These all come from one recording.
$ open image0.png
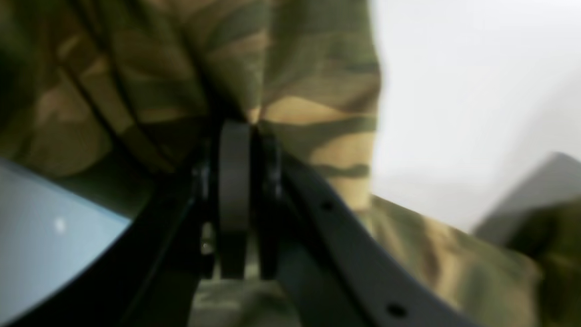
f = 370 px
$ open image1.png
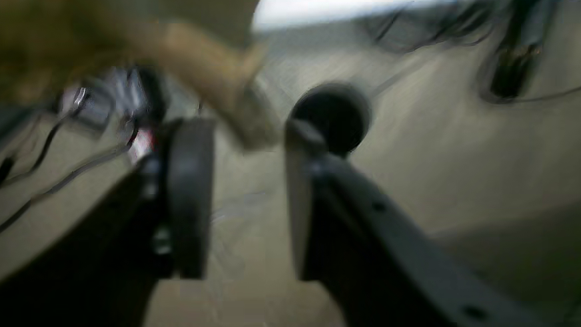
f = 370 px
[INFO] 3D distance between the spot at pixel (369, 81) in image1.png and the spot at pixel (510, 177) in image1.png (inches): 23
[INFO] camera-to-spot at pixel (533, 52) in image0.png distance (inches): 8
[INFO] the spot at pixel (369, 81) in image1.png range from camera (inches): 39
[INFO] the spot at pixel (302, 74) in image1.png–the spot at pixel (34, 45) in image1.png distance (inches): 34
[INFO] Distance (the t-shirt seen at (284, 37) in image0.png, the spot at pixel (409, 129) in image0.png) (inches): 3
